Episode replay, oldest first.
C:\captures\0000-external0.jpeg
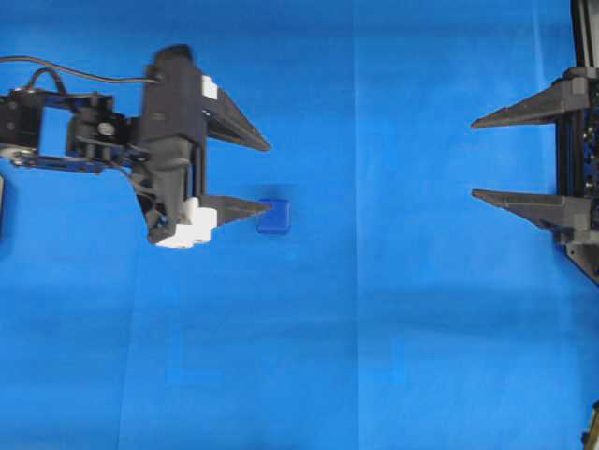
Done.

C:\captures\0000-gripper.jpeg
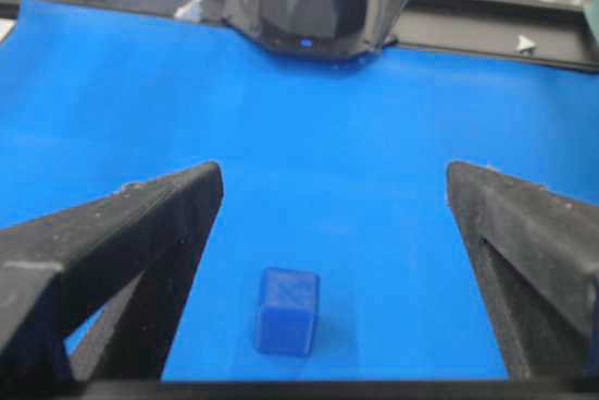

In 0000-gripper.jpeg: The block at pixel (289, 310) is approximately 37 mm in width.
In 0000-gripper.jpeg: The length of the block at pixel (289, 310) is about 55 mm.
